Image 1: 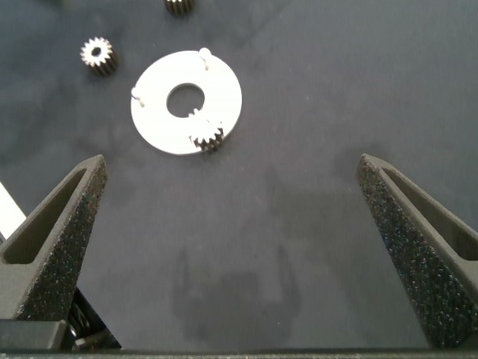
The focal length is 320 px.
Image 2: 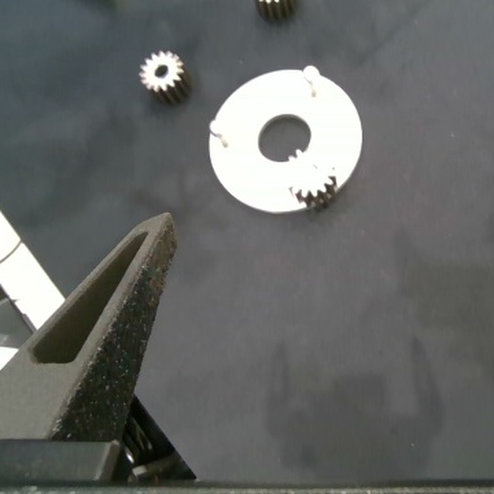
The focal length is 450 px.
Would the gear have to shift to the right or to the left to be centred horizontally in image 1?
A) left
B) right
B)
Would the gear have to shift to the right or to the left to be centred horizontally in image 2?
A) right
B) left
A)
